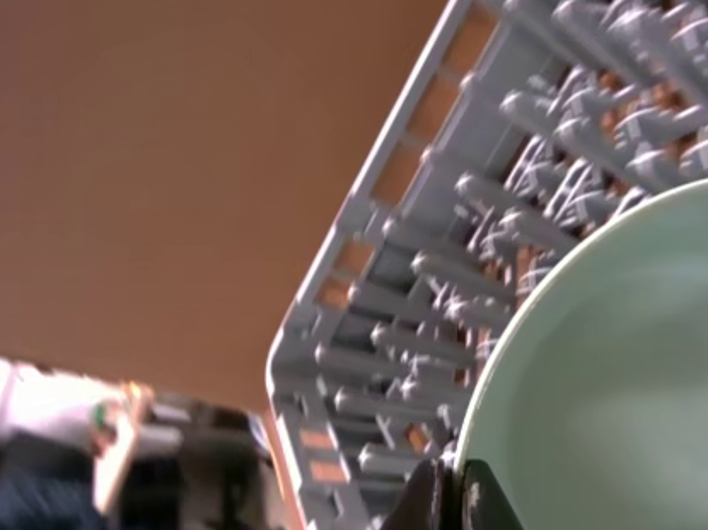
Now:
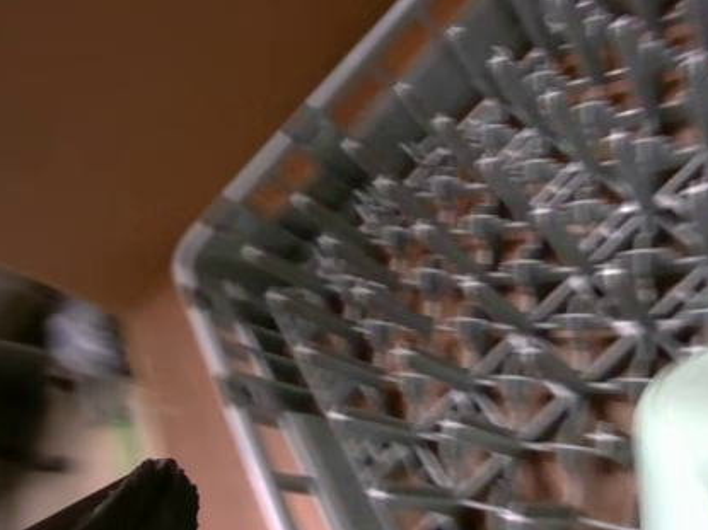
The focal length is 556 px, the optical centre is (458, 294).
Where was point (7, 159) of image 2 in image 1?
[140, 298]
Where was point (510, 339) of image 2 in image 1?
hidden
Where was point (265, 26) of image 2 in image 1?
[323, 122]
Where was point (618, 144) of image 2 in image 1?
[649, 164]
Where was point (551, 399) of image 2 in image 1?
hidden
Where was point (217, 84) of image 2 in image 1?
[294, 187]
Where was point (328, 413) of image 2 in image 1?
hidden
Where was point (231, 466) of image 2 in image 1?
out of view
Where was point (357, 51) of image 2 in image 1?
[384, 128]
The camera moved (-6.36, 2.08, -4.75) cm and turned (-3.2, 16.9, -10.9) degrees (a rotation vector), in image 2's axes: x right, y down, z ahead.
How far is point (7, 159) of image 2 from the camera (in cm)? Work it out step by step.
Match in image 1: (140, 298)
Lens distortion: small
With the camera's turn undone = (140, 298) rotated by (3.2, -16.9, 10.9) degrees = (-122, 169)
Parallax in x = -122 - 7 = -129 px
Pixels from centre = -122 - 458 = -580 px
Depth = (focal length * move right - pixels from centre * move ahead) / parallax = (556 * (-6.36) - (-580) * (-4.75)) / (-129) = (-3536.16 - 2755) / (-129) = -6291.16 / (-129) = 48.8 cm
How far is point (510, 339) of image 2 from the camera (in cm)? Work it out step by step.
Match in image 1: hidden, so can't triangulate
Depth ≈ 35.0 cm
